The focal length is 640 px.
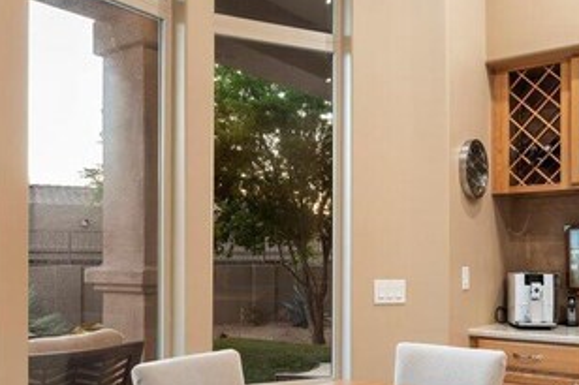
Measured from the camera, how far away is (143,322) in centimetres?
302

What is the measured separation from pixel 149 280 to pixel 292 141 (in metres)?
1.12

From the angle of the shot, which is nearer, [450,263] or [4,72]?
[4,72]

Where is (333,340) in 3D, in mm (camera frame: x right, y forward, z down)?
(249, 3521, 831)

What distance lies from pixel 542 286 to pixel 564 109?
102 cm

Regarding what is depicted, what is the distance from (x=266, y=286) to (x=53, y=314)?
3.76 feet

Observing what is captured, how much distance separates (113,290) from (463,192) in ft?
6.35

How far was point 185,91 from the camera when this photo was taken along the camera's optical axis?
10.2ft

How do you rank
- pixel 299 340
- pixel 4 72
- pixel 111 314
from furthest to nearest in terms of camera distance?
pixel 299 340
pixel 111 314
pixel 4 72

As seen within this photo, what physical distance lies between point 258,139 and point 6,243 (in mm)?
1526

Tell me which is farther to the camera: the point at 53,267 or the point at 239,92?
the point at 239,92

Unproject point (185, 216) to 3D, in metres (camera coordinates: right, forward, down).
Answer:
(-0.48, 3.05, 0.12)

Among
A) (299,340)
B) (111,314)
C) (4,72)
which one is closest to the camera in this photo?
(4,72)

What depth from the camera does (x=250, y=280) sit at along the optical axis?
3390mm

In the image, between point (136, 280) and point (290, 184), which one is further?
point (290, 184)

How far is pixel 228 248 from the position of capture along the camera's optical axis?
3.31 metres

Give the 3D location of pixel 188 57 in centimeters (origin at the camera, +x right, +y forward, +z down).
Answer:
(-47, 314, -63)

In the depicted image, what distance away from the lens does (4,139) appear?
7.70 feet

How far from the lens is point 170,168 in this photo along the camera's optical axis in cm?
315

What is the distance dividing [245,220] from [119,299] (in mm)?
786

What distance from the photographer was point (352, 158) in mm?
3533

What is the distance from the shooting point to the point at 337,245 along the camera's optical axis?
3559mm

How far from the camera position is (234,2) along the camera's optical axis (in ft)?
11.2
